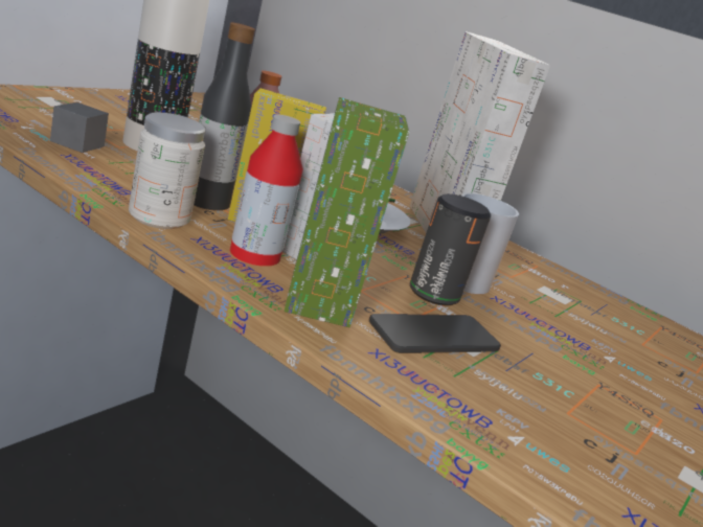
Does the bottle at (225, 122) fall at a range of less than 40 cm from the camera? Answer: No.
Estimate the camera's range to the phone at (433, 334). (Unit: centimeters) A rough figure will do. Answer: 76
I'd like the distance from the camera to point (33, 213). (Unit: centimeters) A rough figure will do. Answer: 134
Which is farther out, the cube at (78, 127) or point (211, 473)? Answer: point (211, 473)
The box at (479, 123) — depth? (Unit: centimeters) A rough figure will do. Answer: 94
How far does point (342, 122) lie from the point of view of this shot? (Unit: centimeters) A rough figure will do. Answer: 65
